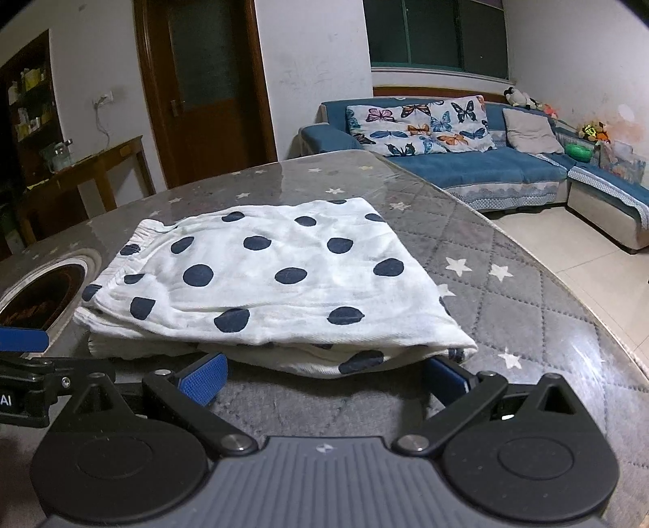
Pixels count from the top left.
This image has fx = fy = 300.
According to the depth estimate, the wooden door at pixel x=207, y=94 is 188.1 centimetres from the camera.
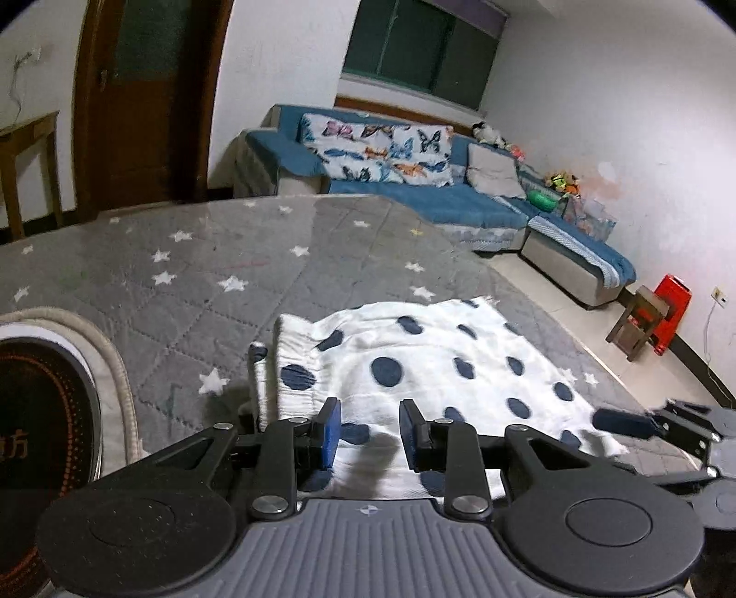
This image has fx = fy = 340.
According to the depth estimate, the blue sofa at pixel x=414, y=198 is 182.4 centimetres from the camera.
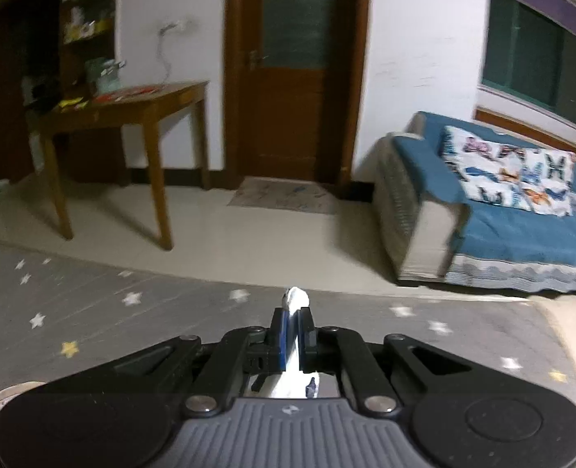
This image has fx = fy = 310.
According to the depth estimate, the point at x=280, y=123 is 208.1 centimetres from the camera.
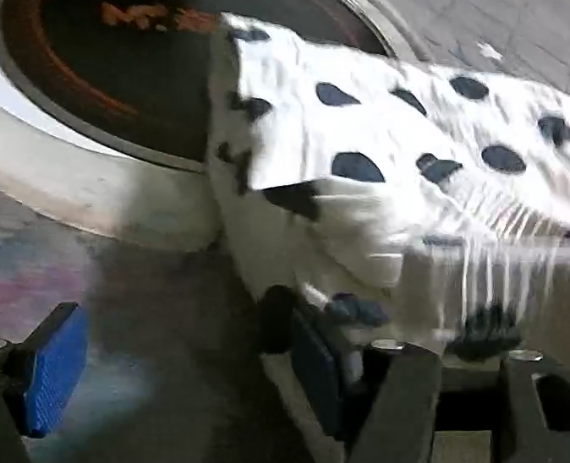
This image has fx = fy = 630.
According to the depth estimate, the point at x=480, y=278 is 17.5 centimetres from the camera.
